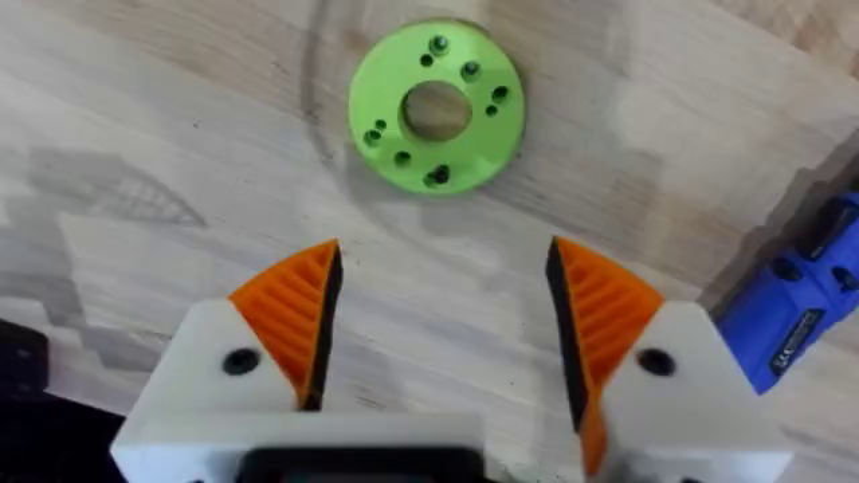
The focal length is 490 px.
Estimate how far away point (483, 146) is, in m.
0.254
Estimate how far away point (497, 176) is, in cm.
28.4
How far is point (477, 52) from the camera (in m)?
0.231
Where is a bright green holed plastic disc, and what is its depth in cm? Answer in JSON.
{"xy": [436, 51], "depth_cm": 23.5}
